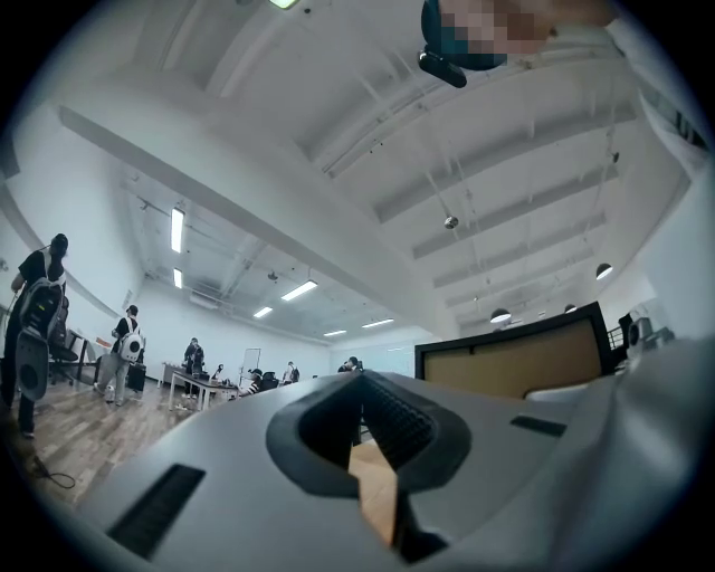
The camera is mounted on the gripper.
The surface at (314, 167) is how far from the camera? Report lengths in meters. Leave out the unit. 1.85
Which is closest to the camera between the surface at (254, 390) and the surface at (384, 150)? surface at (384, 150)
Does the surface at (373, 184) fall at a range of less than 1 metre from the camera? No
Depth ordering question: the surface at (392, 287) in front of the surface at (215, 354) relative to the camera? Yes
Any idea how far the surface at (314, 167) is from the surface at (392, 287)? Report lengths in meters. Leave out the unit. 2.02
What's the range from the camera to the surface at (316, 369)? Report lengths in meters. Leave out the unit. 6.33
